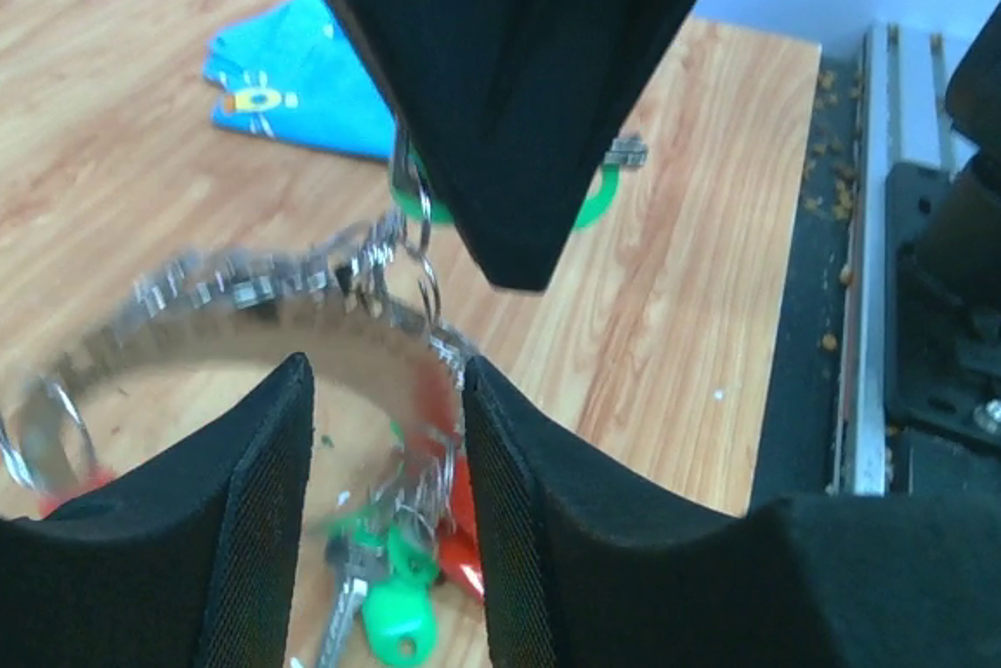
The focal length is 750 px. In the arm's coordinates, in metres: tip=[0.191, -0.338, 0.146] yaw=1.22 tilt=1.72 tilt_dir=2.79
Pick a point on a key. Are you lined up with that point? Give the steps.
Key: at (358, 563)
Spot straight below the gripper: (383, 635)
Offset right in the image ≈ -0.008 m
Offset up in the image ≈ 0.020 m
Image right, in the arm's axes = (cos(yaw), sin(yaw)) = (cos(1.22), sin(1.22)) = (0.344, 0.939)
Image up, in the arm's axes = (-sin(yaw), cos(yaw)) = (-0.939, 0.344)
Move = offset right × image right + offset up × image up = -0.008 × (0.344, 0.939) + 0.020 × (-0.939, 0.344) = (-0.022, -0.001) m
Target = tip + move = (0.191, -0.338) + (-0.022, -0.001) = (0.169, -0.339) m
Distance to move = √((-0.022)² + (-0.001)²) = 0.022 m
Lined up (within 0.02 m)? 0.022 ≥ 0.02, so no
